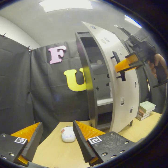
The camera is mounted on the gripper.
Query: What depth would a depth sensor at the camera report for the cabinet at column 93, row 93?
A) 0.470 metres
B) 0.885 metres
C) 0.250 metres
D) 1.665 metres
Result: A
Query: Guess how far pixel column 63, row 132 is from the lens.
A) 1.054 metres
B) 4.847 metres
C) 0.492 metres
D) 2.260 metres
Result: C
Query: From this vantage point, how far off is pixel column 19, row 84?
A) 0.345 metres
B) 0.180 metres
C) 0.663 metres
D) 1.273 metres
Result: C
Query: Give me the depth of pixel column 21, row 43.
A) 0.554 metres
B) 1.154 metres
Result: B
